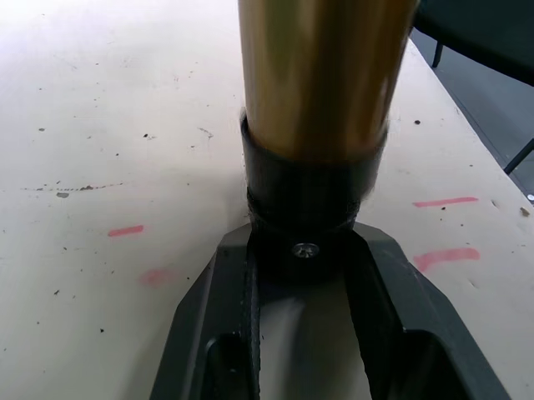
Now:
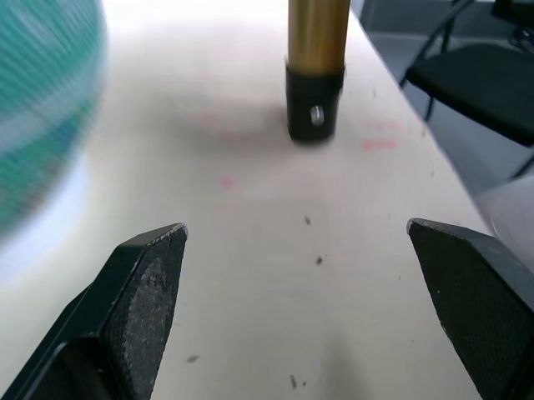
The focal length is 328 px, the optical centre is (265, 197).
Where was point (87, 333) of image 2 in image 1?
on the gripper
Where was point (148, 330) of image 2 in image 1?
on the gripper
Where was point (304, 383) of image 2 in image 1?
out of view
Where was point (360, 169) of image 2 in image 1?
hidden
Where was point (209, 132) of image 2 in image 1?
[121, 218]
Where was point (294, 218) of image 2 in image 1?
out of view
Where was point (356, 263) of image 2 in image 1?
out of view
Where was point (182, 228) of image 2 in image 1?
on the gripper
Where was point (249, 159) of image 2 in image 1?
hidden
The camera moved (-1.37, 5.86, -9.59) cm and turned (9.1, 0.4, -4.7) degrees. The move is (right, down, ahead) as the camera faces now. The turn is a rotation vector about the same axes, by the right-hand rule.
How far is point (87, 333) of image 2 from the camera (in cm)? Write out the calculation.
Same point in image 1: it moves with the camera, so can't triangulate
Estimated depth: about 5.3 cm
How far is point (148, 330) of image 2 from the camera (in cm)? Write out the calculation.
Same point in image 1: it moves with the camera, so can't triangulate
Estimated depth: about 7.0 cm
